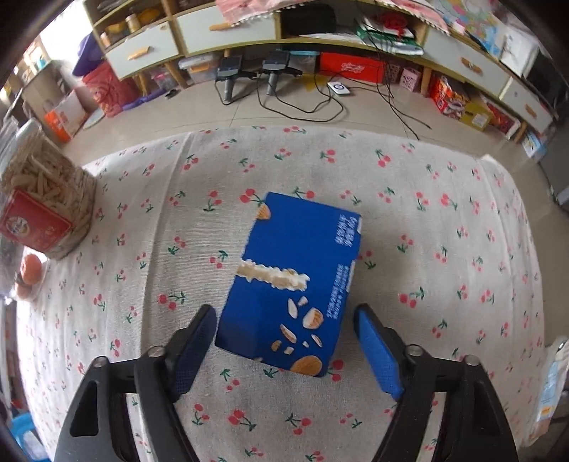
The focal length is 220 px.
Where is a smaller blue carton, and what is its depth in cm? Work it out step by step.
Position in the image: (283, 311)
Endpoints: (237, 268), (346, 298)
Size in pixels = sqrt((346 - 237)**2 + (298 - 268)**2) = 113 px
Physical size ~ 5.5 cm
Distance from the camera = focal length * physical size / size in pixels = 220 * 5.5 / 113 = 10.7 cm
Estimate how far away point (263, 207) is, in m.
0.116
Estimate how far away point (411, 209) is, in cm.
13.6
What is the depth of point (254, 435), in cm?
9.8
